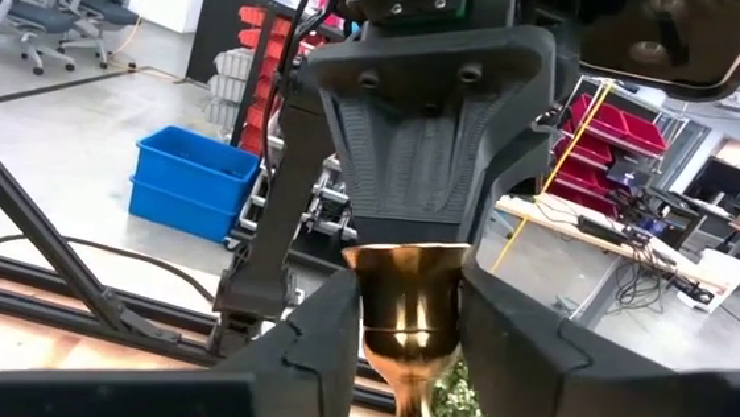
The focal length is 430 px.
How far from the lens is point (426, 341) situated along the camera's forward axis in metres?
0.10

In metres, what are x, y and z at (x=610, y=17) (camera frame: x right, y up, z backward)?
(0.071, 0.057, -0.127)

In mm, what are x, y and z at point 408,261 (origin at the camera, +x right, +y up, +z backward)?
(9, -12, -98)

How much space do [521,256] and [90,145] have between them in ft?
11.01

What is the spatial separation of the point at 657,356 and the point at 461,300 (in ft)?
12.32

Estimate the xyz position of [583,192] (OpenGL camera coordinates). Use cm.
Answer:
(217.8, 16.7, -437.9)

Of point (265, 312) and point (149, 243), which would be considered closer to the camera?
point (265, 312)

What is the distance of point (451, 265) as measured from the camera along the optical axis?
0.326 ft

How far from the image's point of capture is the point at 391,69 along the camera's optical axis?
0.11 m

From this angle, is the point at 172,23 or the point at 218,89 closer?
the point at 218,89

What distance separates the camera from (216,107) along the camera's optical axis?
2.64 m

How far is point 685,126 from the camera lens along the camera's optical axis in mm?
4673

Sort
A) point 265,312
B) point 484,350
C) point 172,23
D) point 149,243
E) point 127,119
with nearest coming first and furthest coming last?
point 484,350 → point 265,312 → point 149,243 → point 127,119 → point 172,23

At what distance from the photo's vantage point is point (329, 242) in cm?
230.2

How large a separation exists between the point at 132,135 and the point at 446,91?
336.7 cm

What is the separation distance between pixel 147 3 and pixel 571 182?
5042mm

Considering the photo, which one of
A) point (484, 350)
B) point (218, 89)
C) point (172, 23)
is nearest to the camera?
point (484, 350)

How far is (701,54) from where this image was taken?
0.12 metres

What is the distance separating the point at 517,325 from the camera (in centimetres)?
7.2

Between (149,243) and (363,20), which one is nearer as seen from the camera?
(363,20)

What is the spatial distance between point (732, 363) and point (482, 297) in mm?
4636

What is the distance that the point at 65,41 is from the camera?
3.93 meters
